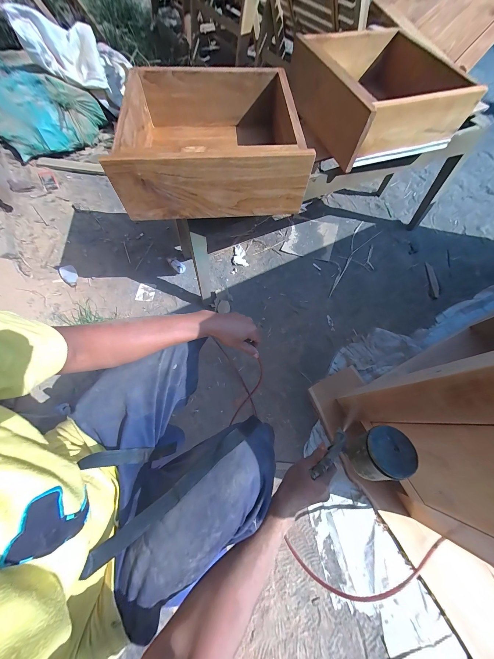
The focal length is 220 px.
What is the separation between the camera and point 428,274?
1.012 metres

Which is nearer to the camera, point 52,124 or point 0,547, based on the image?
point 0,547

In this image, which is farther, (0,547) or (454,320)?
(454,320)

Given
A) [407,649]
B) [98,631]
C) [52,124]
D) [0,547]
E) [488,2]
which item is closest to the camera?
[0,547]

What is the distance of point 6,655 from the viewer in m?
0.167

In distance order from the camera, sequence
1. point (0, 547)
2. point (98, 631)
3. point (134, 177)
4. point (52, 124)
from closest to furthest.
point (0, 547), point (98, 631), point (134, 177), point (52, 124)

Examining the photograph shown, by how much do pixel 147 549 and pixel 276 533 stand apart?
212mm

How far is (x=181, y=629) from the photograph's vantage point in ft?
0.977

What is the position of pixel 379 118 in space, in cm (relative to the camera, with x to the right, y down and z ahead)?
(31.5, -50.1, 53.4)

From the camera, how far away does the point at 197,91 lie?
605 millimetres

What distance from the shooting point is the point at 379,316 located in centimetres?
93.7

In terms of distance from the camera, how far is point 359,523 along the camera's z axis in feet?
2.236

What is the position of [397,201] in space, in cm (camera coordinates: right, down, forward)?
(79.4, -67.7, 118.6)

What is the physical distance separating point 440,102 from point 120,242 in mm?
1185

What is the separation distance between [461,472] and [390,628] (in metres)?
0.542

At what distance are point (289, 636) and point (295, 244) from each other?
1.306m

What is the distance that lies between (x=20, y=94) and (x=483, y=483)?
222.7cm

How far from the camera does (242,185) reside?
0.496 meters

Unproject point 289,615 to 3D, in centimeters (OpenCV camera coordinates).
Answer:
(11.3, 75.8, 59.5)

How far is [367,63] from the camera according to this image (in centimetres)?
70.4

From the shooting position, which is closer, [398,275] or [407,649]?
[407,649]

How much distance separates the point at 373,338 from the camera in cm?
91.0

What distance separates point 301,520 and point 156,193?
981 mm
